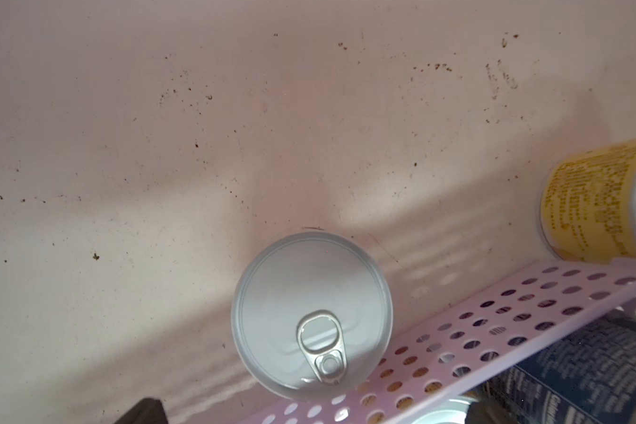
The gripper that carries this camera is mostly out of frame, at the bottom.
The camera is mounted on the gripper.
What is the fingertip distance to the bigger blue-label can at 620,398, in millimetres? Answer in JSON. -> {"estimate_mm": 108}
